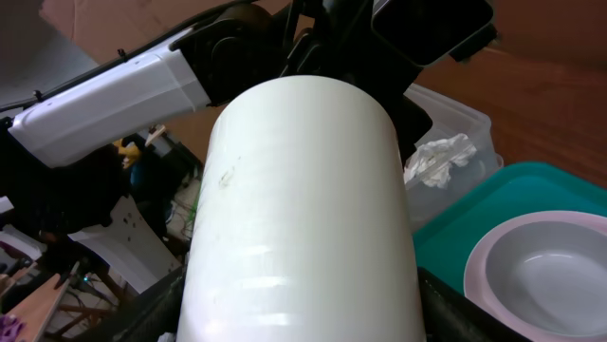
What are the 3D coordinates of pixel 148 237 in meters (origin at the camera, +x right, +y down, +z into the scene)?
(-0.191, 0.085, 0.383)

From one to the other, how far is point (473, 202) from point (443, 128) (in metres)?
0.18

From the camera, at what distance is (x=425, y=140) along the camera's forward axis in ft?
2.01

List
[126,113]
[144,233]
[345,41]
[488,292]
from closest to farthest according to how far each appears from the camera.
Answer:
1. [345,41]
2. [126,113]
3. [488,292]
4. [144,233]

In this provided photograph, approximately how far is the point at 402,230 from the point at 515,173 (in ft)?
1.51

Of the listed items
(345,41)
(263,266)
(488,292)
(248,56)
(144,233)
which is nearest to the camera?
(263,266)

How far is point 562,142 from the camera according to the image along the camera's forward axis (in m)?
0.45

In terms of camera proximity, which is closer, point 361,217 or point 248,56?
point 361,217

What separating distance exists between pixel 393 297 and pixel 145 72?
24.6 cm

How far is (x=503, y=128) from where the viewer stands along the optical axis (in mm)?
528

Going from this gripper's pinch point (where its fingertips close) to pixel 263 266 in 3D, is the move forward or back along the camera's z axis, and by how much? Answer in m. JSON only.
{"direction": "back", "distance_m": 0.027}

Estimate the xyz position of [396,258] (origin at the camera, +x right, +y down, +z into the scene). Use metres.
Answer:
(0.024, 0.022, 0.077)

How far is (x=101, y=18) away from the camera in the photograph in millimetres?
799

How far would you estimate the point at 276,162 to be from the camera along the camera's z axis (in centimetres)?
8.2

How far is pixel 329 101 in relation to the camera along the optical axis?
93mm

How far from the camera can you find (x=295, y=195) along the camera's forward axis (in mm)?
76

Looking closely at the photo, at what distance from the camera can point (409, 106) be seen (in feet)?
0.53

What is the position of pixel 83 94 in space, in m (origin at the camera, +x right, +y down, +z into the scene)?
(-0.182, -0.063, 0.255)

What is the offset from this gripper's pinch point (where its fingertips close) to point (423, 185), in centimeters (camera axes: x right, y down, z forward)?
(20.7, -0.8, 42.3)

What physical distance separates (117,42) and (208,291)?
971 mm

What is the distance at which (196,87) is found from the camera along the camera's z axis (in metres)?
0.24

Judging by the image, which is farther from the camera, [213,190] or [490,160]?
[490,160]

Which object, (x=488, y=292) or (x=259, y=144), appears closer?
(x=259, y=144)

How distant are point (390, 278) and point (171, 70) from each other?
0.23m

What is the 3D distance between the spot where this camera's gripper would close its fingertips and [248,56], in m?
0.18

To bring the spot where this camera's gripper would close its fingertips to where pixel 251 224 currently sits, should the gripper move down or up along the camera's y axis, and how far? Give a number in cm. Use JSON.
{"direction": "up", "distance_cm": 2.2}

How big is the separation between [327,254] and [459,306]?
0.03 metres
